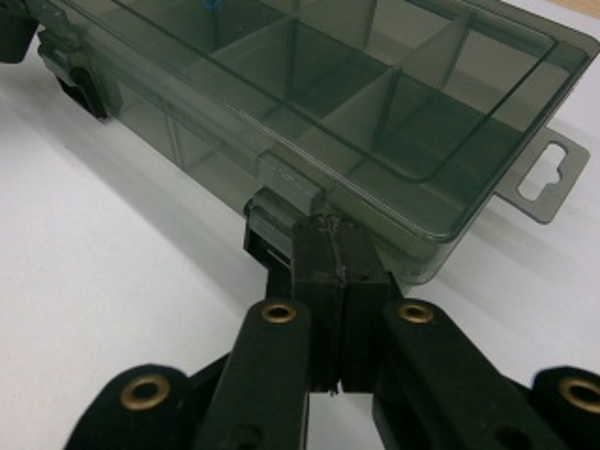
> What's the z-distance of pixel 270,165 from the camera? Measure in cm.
10.7 cm
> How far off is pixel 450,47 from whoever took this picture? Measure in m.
0.179 m
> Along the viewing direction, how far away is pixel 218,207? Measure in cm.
15.3 cm
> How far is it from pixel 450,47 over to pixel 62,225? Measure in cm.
17.3 cm
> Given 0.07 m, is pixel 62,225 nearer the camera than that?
no
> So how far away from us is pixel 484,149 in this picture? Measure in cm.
11.6 cm
